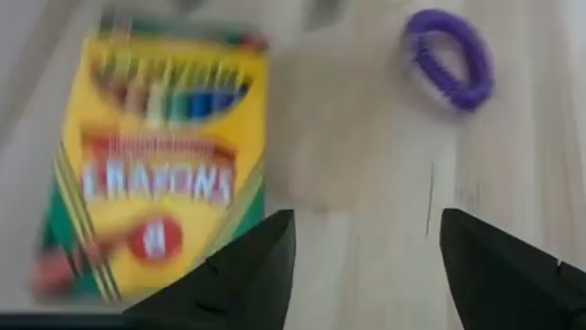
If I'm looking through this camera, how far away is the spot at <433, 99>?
19.7 cm
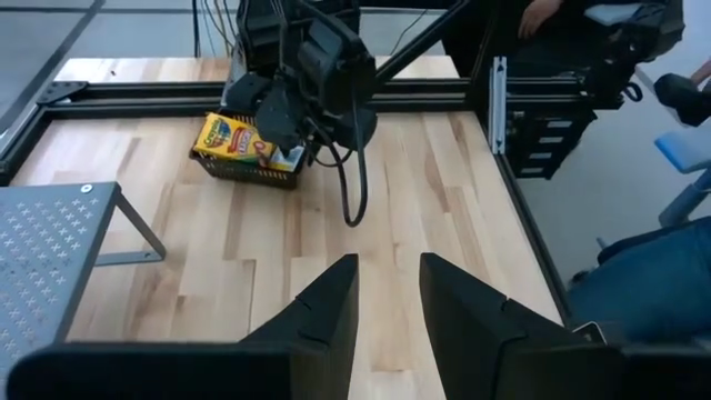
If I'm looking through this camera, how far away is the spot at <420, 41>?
54.3 cm
